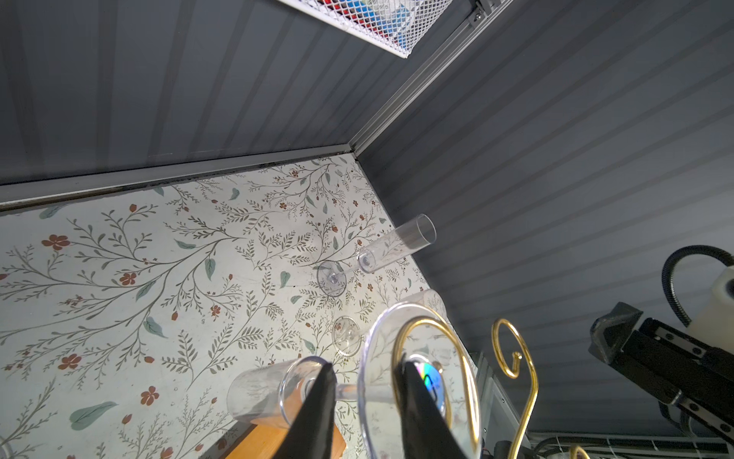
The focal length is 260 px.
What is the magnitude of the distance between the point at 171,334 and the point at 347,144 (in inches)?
24.88

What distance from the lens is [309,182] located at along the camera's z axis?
0.600 m

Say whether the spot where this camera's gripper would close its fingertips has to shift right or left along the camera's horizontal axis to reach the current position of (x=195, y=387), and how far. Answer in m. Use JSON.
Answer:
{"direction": "left", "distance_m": 0.215}

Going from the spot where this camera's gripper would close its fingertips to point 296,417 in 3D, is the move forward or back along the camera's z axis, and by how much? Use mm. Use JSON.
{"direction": "back", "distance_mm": 26}

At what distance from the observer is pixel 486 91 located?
0.602m

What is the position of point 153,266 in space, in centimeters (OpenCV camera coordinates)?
(-28.5, 4.6, 34.1)

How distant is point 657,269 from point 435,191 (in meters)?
0.490

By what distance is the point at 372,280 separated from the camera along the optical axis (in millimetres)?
610

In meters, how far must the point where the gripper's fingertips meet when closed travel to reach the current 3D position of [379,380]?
0.006

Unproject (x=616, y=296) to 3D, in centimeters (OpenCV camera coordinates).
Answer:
(56.4, 14.0, 58.0)

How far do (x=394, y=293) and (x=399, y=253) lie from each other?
26.5 cm

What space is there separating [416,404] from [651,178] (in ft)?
2.295

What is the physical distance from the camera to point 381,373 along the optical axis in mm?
98

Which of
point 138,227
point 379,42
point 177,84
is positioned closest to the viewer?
point 379,42

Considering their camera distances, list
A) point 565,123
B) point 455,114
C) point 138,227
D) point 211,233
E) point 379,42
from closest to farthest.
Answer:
point 379,42, point 138,227, point 211,233, point 565,123, point 455,114

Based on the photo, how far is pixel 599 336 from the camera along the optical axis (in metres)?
0.266

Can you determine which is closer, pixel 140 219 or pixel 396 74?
pixel 140 219

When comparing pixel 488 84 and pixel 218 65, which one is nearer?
pixel 218 65

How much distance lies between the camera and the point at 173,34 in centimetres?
26.2

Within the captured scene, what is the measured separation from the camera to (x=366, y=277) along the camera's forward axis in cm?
60.1

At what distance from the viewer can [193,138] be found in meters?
0.408

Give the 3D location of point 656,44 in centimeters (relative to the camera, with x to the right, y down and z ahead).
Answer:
(50.4, -30.2, 44.7)

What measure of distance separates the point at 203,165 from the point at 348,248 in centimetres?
32.0

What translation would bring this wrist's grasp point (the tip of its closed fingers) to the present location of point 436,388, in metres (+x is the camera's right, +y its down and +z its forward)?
(0.032, 0.017, 0.023)

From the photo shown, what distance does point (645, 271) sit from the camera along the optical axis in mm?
540

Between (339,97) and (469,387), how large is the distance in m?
0.551
